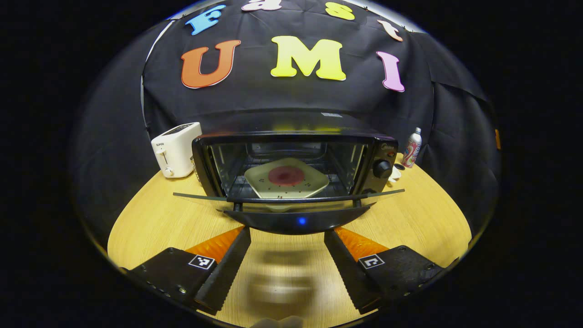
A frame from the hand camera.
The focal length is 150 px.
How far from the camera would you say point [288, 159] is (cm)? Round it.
about 34cm

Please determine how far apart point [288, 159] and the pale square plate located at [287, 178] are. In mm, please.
about 67mm

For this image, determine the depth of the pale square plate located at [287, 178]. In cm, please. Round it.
about 29cm

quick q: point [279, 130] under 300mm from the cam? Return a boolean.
true

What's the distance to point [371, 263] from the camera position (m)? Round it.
about 0.06m

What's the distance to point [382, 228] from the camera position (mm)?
about 231mm

